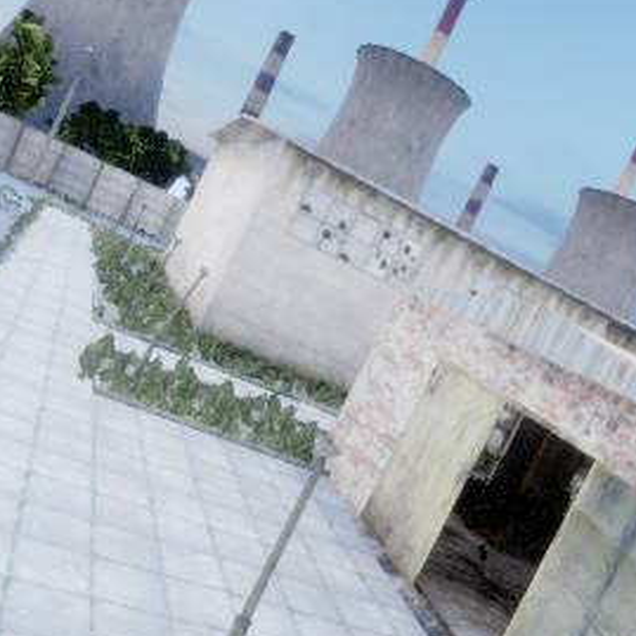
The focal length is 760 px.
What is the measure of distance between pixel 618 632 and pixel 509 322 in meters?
6.24

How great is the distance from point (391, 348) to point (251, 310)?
10919mm

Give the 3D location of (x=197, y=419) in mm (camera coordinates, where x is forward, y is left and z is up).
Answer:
(17872, 2783, -2397)

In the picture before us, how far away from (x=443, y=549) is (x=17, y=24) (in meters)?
52.6

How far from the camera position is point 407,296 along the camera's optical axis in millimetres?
18837

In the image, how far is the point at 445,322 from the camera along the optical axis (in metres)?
16.6

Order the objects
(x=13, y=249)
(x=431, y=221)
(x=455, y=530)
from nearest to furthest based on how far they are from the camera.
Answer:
1. (x=455, y=530)
2. (x=13, y=249)
3. (x=431, y=221)

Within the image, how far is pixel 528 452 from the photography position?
21.2m

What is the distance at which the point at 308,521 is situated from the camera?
49.6 ft

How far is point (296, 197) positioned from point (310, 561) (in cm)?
1718

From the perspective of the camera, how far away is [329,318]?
29.4 m

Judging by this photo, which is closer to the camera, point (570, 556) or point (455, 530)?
point (570, 556)

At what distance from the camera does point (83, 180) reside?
57.2 m

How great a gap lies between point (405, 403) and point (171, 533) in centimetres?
666

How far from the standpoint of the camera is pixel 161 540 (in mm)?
11493

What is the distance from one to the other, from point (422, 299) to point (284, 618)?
361 inches

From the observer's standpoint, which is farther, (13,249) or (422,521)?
(13,249)

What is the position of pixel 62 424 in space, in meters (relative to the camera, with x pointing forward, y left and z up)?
(14.16, 4.66, -1.97)

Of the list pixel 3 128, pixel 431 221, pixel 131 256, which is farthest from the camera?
pixel 3 128

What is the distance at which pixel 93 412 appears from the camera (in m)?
15.5

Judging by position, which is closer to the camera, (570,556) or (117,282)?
(570,556)

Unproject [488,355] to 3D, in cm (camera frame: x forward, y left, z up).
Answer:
(1465, -336, -75)

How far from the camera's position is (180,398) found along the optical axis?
18.2 metres
